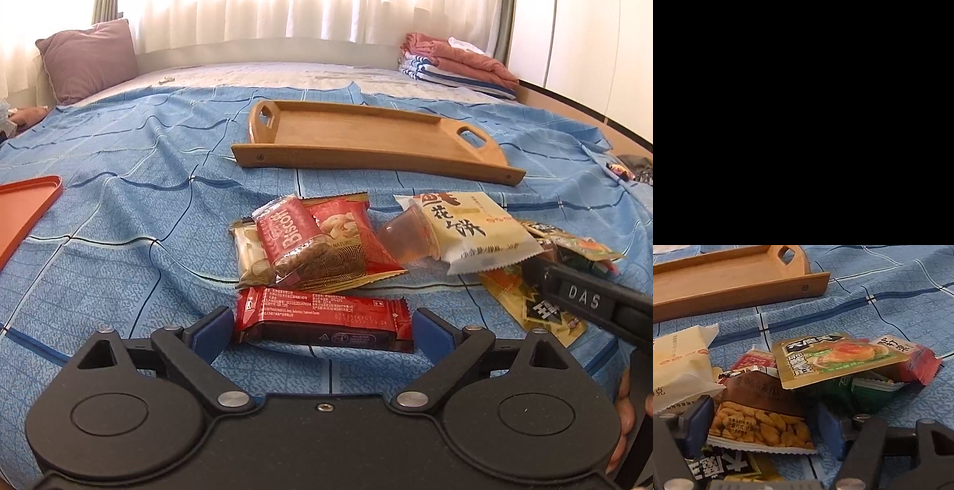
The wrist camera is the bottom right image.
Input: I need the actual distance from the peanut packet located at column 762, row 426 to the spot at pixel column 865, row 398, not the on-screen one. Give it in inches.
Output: 2.4
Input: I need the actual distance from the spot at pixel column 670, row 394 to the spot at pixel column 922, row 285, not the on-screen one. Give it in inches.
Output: 11.4
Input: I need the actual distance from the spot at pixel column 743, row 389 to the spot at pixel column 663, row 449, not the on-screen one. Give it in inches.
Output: 2.8
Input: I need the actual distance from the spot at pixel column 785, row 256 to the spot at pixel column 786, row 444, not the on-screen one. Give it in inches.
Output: 15.6
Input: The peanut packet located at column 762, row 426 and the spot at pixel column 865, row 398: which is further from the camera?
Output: spot at pixel column 865, row 398
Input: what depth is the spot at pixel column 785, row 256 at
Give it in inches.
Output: 18.3
